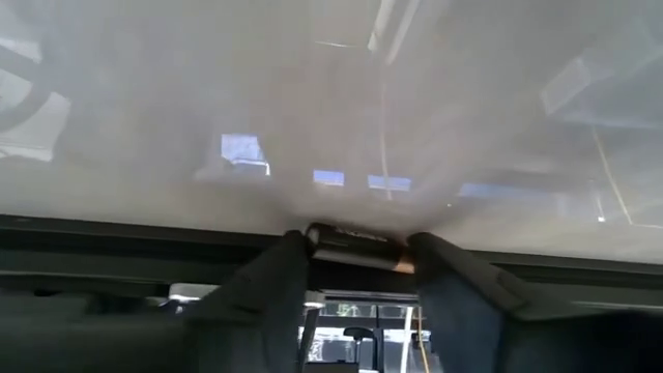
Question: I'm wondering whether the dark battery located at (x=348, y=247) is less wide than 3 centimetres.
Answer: Yes

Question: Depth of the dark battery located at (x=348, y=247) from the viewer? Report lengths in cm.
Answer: 10.5

